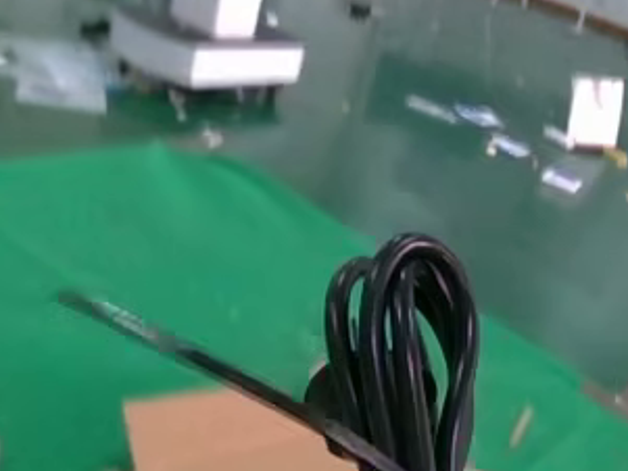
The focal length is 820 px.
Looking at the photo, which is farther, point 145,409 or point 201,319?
point 201,319

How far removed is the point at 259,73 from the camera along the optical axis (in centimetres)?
332.9

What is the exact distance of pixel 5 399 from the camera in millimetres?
507

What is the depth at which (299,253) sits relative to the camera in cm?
76.4

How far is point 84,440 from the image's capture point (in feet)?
1.61

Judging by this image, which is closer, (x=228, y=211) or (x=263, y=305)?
(x=263, y=305)

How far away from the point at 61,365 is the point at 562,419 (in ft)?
1.21

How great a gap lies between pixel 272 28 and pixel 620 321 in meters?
1.93

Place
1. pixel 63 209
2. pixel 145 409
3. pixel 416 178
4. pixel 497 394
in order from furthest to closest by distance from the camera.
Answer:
pixel 416 178, pixel 63 209, pixel 497 394, pixel 145 409

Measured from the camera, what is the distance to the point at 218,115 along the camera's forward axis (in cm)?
326.9

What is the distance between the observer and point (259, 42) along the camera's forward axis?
330.2cm

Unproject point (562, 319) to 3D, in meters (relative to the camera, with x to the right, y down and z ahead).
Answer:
(0.762, 0.259, 2.458)

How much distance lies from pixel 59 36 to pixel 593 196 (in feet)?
7.96

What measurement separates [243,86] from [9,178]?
111.46 inches

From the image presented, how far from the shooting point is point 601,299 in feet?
8.74

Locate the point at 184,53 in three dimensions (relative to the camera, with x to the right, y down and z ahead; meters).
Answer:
(-0.467, -0.666, 3.035)

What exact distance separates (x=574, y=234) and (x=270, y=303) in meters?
2.64

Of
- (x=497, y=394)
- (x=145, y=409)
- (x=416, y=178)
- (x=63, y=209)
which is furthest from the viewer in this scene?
(x=416, y=178)

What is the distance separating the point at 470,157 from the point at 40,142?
71.82 inches

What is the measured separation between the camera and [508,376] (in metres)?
0.66

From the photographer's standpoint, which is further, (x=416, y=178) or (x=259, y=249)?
(x=416, y=178)

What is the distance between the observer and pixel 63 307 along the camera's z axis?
60.5 centimetres

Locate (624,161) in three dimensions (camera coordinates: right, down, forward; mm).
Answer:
(1612, -385, 4129)
